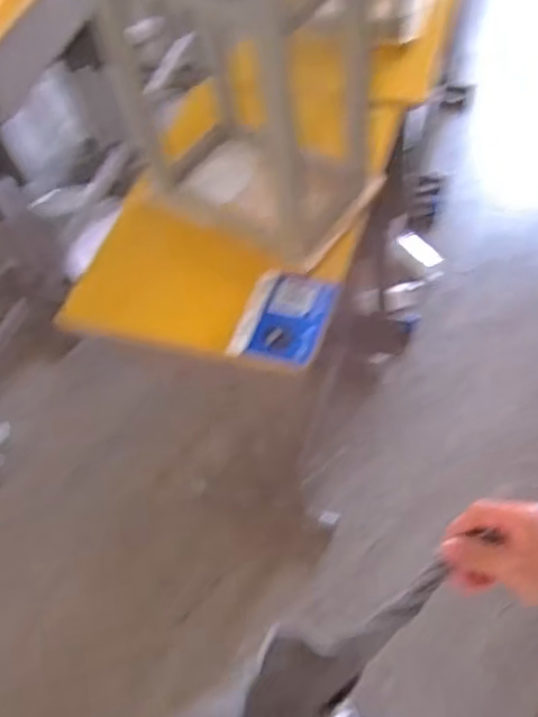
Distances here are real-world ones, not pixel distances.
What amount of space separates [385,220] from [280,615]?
0.990 metres

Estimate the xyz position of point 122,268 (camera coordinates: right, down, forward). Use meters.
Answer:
(-0.224, -0.133, 1.125)

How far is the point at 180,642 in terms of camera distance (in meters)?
1.504

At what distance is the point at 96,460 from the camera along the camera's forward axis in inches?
74.17

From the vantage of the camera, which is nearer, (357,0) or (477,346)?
(357,0)

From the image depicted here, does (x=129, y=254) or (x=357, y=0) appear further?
(x=129, y=254)

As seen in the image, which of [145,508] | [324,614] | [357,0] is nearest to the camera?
[357,0]

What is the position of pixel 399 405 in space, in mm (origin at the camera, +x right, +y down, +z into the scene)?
(343, 130, 1726)

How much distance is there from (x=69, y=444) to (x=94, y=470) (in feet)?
0.317

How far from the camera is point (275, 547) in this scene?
59.15 inches

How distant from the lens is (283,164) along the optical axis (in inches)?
37.63

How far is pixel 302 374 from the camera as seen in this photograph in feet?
5.358

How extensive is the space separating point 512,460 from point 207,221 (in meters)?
0.996

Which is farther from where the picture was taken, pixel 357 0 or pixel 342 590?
pixel 342 590

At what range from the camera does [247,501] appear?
5.050 ft

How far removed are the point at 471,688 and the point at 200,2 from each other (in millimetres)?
1376

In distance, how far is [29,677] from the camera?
1487 mm

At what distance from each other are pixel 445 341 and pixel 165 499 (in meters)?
0.821

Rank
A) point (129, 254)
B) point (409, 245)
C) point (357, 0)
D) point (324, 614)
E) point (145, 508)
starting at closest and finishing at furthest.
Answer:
point (357, 0) < point (129, 254) < point (324, 614) < point (145, 508) < point (409, 245)

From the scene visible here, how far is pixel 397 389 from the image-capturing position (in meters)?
1.747

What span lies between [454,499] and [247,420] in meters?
0.575

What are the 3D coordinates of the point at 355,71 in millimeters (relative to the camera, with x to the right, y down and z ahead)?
(129, -398, 1008)

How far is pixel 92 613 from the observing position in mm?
1556
